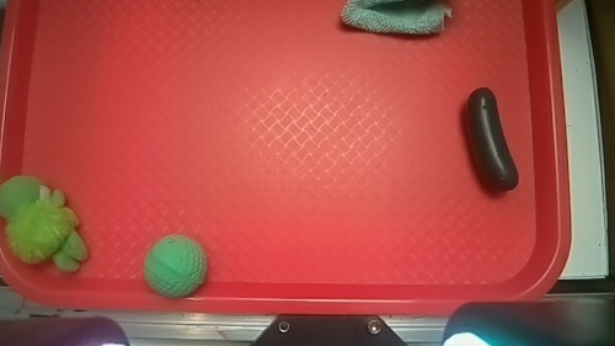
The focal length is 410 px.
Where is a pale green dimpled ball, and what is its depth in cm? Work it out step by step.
Position in the image: (175, 266)
Edge pixels: (144, 266), (207, 266)
Size in the image = 207 - 144 = 63 px
True size ≈ 4.3 cm
Distance = focal length × true size / size in the image = 410 × 4.3 / 63 = 28.0 cm
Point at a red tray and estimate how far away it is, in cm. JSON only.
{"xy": [273, 37], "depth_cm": 31.6}
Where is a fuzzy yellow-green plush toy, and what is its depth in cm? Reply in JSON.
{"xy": [37, 222], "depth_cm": 28.2}
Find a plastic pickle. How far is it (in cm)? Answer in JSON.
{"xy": [490, 138], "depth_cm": 28.9}
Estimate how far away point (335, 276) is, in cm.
29.8
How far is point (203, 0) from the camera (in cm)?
31.9
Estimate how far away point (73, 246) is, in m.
0.291
